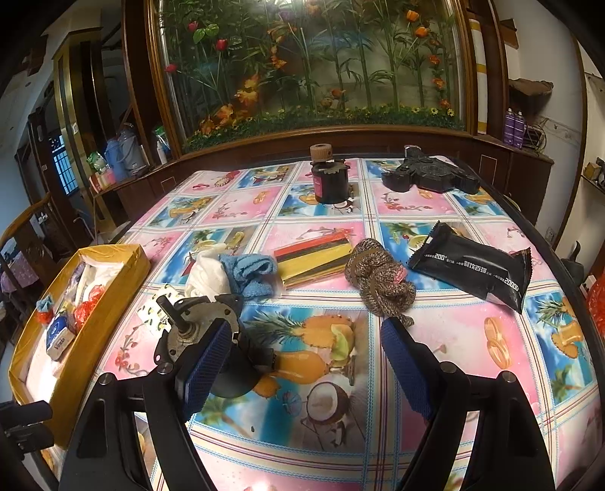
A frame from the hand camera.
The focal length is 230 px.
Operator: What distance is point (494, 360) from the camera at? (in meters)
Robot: around 0.130 m
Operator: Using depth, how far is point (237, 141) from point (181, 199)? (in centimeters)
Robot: around 86.0 cm
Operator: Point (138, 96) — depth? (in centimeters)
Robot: around 94.6 cm
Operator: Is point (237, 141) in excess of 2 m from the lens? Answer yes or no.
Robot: no
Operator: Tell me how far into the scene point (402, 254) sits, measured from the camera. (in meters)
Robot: around 0.246 m
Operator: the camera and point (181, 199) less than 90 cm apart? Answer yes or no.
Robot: yes
